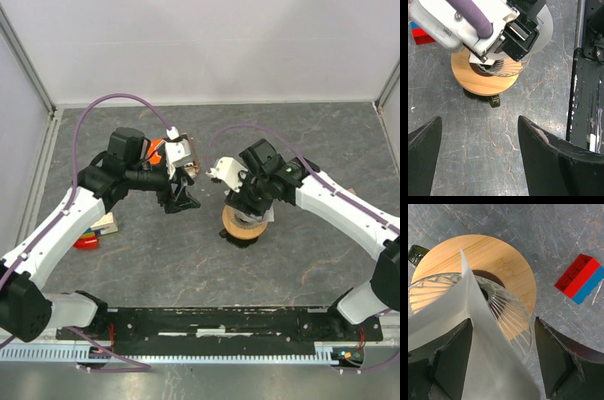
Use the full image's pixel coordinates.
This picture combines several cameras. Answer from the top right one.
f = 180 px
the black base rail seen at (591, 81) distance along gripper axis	0.22 m.
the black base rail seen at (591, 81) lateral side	Right.
